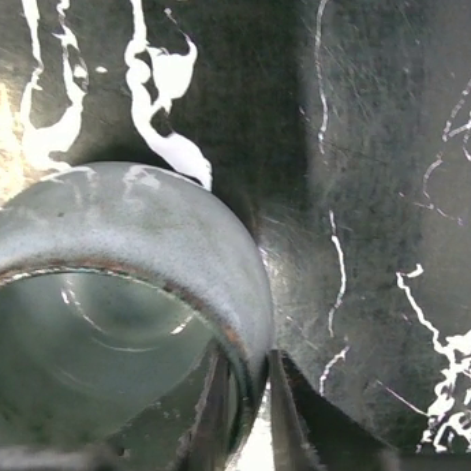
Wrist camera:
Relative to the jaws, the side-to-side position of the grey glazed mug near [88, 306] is 6.2cm to the left.
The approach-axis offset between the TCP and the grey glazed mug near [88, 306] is 4.6cm.
